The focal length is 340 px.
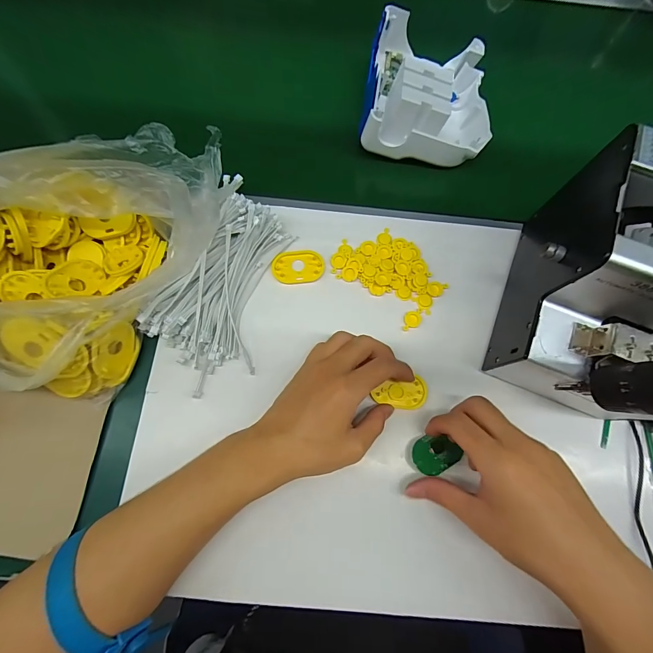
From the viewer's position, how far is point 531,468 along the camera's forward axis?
23.8cm

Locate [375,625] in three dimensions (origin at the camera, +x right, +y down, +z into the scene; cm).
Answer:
(5.3, 32.3, 36.4)

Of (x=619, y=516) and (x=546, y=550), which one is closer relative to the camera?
(x=546, y=550)

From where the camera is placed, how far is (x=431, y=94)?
14.33 inches

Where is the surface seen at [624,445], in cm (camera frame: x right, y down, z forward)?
(29.1, 11.6, 32.9)

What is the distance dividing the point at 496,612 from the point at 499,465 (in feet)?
0.433

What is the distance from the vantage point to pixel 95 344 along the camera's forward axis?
0.955 feet

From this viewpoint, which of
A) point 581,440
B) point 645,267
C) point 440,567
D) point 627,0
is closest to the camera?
point 645,267

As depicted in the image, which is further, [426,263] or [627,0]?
[627,0]

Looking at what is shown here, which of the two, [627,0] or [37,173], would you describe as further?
[627,0]

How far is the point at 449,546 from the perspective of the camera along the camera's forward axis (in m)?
0.293

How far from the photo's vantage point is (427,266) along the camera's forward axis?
0.370 metres

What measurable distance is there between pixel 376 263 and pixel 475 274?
109 mm

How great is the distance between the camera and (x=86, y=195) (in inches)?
11.62

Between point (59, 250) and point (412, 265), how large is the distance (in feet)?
1.181

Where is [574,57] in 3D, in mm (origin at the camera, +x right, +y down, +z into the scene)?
(465, -505, 631)

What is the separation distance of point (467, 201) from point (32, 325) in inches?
35.33

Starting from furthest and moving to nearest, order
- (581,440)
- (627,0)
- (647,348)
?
(627,0) > (581,440) > (647,348)

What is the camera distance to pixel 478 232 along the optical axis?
15.01 inches

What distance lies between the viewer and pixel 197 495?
251 millimetres

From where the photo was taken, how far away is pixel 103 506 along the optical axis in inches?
11.43

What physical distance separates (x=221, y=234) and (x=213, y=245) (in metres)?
0.014

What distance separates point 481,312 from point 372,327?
11.6cm
